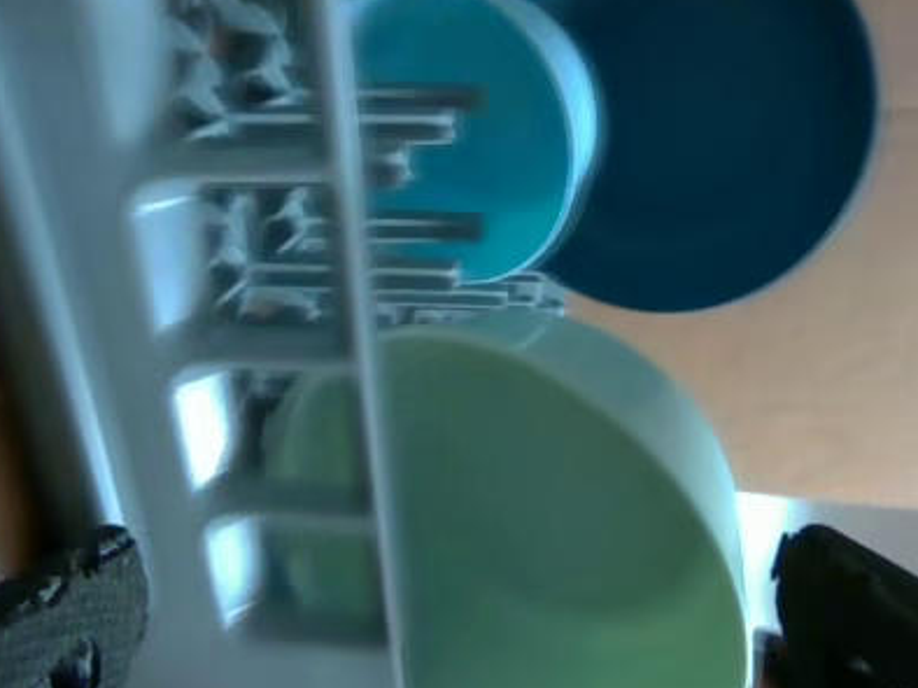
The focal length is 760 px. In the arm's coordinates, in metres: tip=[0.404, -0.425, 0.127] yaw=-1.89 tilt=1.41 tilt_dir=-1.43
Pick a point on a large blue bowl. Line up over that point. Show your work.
Large blue bowl: pixel (697, 1)
Where the gripper would land: left of the image
Offset right in the image ≈ 0.289 m
Offset up in the image ≈ 0.178 m
Image right, in the arm's axes = (cos(yaw), sin(yaw)) = (cos(-1.89), sin(-1.89)) = (-0.314, -0.949)
Image up, in the arm's axes = (-sin(yaw), cos(yaw)) = (0.949, -0.314)
Move = offset right × image right + offset up × image up = 0.289 × (-0.314, -0.949) + 0.178 × (0.949, -0.314) = (0.078, -0.330) m
Goal = tip + move = (0.404, -0.425) + (0.078, -0.330) = (0.482, -0.755) m
Distance to move = √(0.078² + (-0.330)²) = 0.339 m
Lined up to begin with (within 0.02 m)? 0.339 ≥ 0.02, so no
